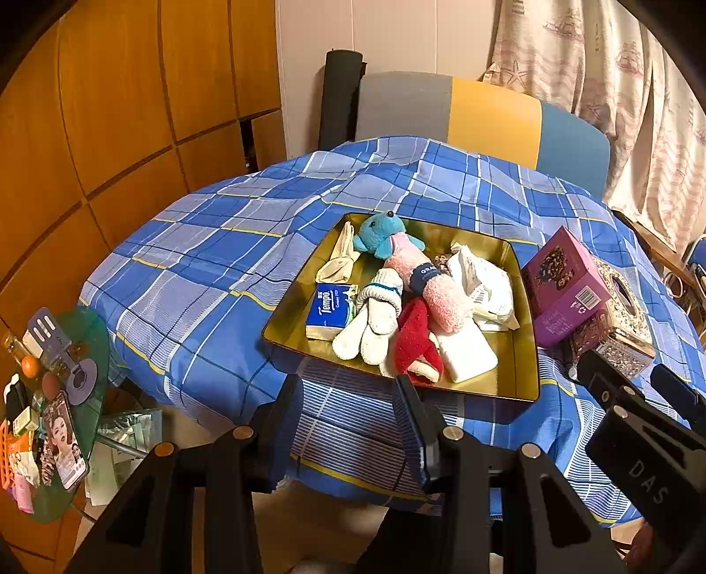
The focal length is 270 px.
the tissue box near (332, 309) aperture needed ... 50 millimetres
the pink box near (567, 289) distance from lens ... 223 millimetres
